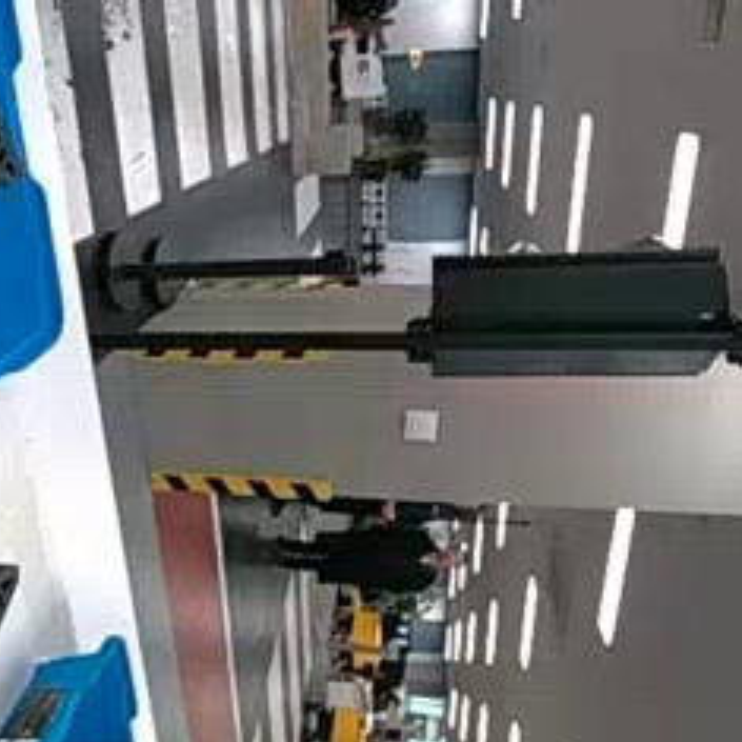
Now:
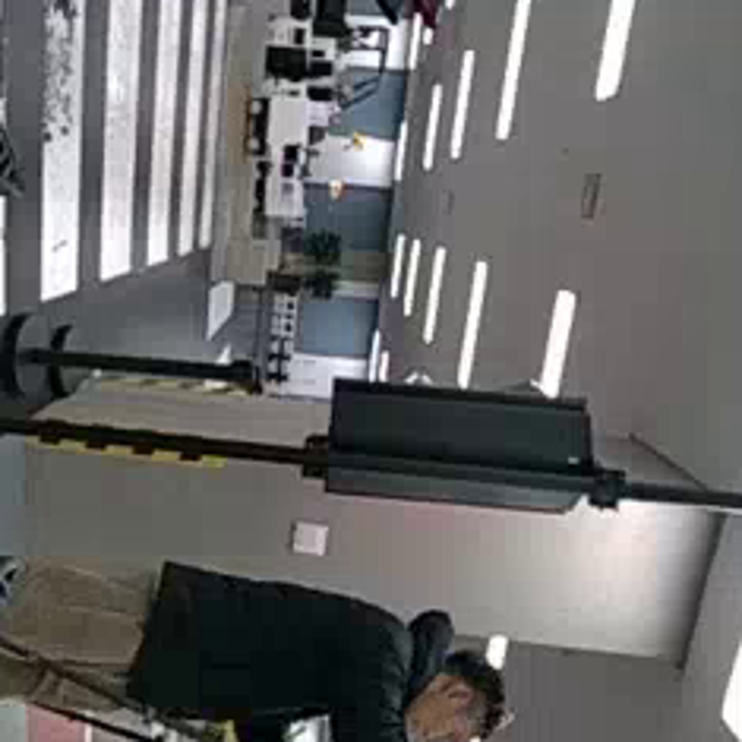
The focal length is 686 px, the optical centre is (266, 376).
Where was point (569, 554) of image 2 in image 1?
[708, 416]
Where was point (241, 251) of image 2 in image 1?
[322, 140]
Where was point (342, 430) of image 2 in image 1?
[446, 310]
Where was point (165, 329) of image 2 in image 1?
[254, 232]
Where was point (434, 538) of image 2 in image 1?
[552, 414]
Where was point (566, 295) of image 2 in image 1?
[688, 137]
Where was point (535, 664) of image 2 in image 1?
[666, 534]
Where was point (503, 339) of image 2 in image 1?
[616, 197]
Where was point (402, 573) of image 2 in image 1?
[524, 452]
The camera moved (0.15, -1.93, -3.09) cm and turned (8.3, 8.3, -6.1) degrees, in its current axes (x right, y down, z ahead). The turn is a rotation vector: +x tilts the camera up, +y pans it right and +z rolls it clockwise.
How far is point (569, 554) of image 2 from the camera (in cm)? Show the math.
Match in image 1: (708, 416)
Lens distortion: small
Without the rotation = (708, 416) rotated by (-8.3, -8.3, 6.1) degrees = (575, 550)
Parallax in x = 575 - 569 = 6 px, too small to triangulate
Depth: about 264.7 cm
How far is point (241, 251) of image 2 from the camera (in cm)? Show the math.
Match in image 1: (322, 140)
Lens distortion: small
Without the rotation = (322, 140) rotated by (-8.3, -8.3, 6.1) degrees = (241, 249)
Parallax in y = 249 - 251 = -2 px, too small to triangulate
Depth: about 791.2 cm
